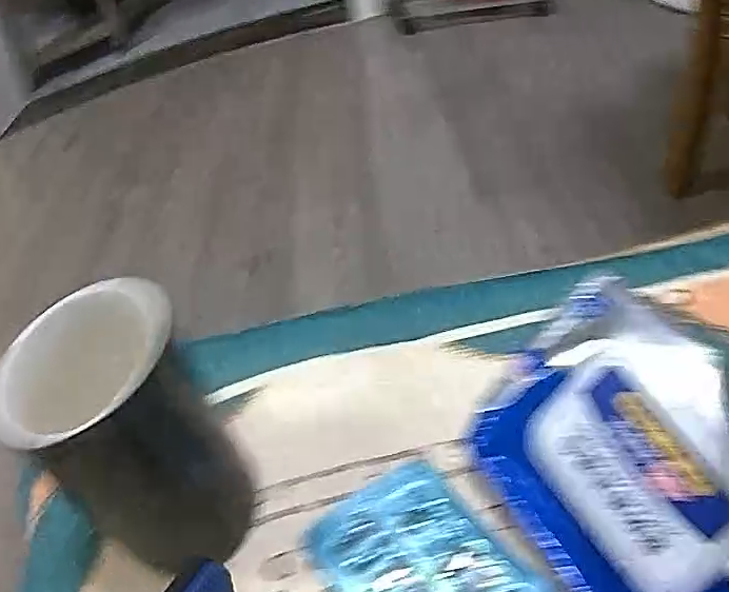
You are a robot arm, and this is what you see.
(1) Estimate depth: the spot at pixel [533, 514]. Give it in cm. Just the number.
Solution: 24.5
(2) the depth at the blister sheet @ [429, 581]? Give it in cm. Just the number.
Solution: 24.4
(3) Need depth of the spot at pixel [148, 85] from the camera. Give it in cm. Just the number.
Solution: 153.9
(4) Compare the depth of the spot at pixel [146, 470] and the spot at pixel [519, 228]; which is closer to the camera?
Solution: spot at pixel [146, 470]
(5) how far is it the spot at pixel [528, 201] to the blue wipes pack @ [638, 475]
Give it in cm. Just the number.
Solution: 64.3
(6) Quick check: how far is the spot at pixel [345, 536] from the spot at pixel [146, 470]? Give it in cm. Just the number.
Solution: 9.3
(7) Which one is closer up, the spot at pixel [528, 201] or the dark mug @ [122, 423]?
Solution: dark mug @ [122, 423]
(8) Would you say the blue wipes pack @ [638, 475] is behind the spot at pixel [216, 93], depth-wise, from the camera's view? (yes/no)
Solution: No.
